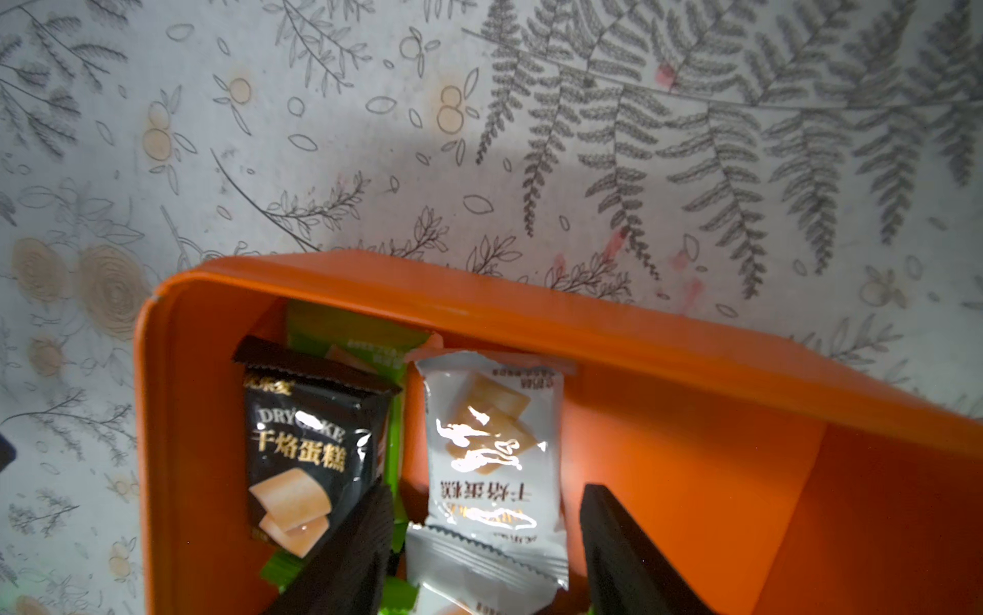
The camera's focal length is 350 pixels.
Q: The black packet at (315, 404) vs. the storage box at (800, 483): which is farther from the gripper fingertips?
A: storage box
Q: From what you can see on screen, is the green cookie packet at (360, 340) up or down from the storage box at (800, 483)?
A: up
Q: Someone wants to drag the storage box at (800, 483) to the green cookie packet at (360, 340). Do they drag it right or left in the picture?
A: left
